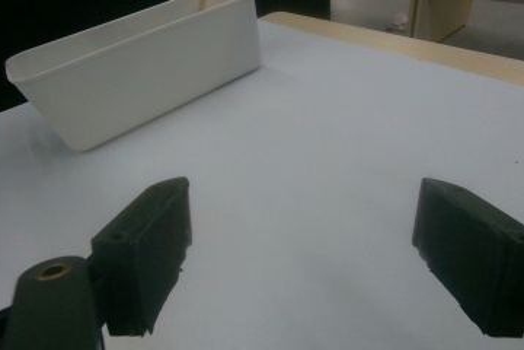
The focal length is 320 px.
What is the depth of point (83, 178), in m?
0.318
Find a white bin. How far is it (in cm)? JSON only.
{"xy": [102, 79], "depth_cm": 32.0}
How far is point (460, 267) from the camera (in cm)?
7.7
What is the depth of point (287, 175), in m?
0.277
